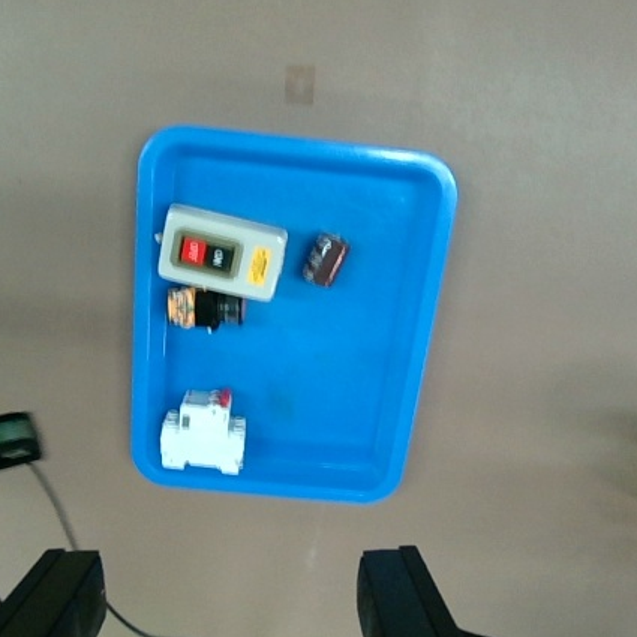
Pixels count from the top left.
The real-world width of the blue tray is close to 26 cm.
